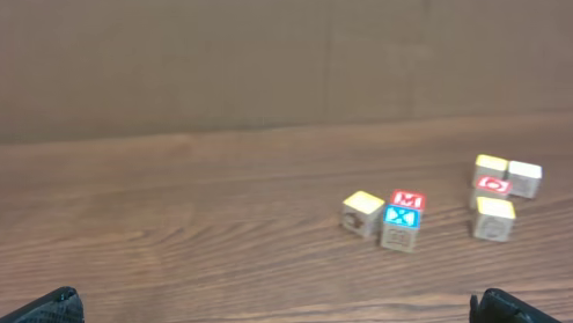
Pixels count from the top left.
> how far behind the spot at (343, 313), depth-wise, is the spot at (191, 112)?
I'd say 32.9 cm.
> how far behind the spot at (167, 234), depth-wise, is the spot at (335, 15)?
I'd say 19.6 cm.
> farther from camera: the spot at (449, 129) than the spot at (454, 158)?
yes
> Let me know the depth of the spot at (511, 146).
About 55.4 cm from the camera.
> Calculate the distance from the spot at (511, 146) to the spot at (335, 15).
About 32.1 cm, straight-line.
